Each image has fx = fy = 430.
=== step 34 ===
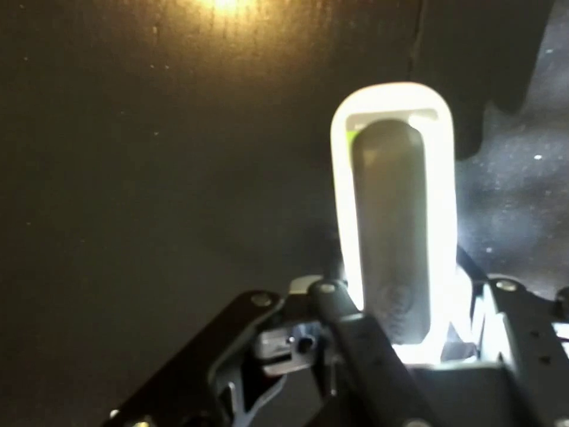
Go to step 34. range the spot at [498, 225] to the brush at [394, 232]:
6.3 centimetres.
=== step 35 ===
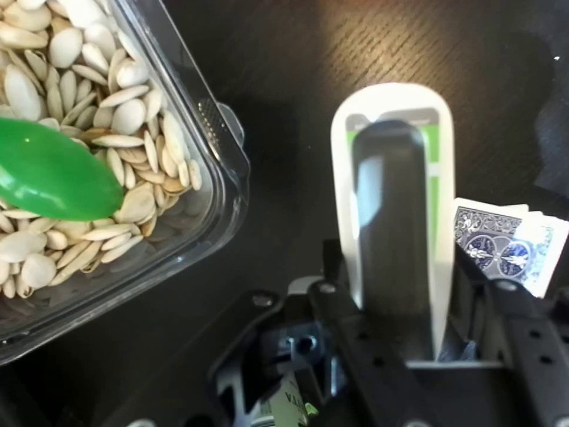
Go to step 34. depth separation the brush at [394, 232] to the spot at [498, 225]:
3.7 centimetres.
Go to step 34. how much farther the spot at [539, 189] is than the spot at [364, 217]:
3.1 centimetres.
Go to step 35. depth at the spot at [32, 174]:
16.8 centimetres.
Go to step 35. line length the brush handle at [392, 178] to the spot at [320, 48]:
12.0 centimetres.
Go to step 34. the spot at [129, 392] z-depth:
21.1 centimetres.
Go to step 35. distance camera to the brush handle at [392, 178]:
13.7 centimetres.
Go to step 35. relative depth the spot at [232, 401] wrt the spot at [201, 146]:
-8.6 centimetres.
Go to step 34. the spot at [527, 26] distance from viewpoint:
15.5 centimetres.
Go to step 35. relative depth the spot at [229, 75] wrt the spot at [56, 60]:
5.1 centimetres.
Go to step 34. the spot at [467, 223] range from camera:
16.6 centimetres.
